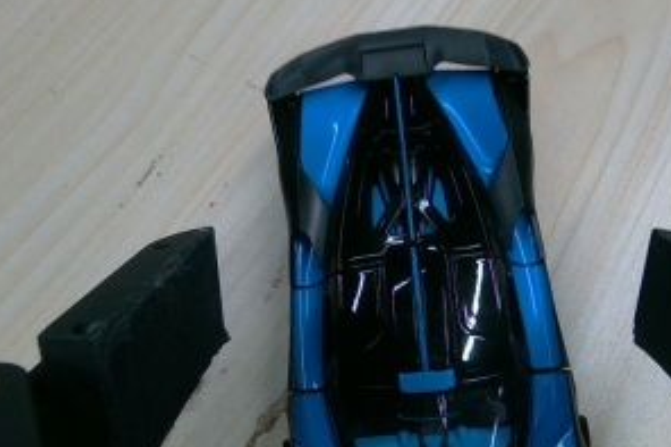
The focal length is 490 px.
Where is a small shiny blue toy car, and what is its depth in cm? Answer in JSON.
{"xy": [434, 391], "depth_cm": 10.4}
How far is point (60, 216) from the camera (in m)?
0.162
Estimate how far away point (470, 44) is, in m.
0.124
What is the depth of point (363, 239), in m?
0.115
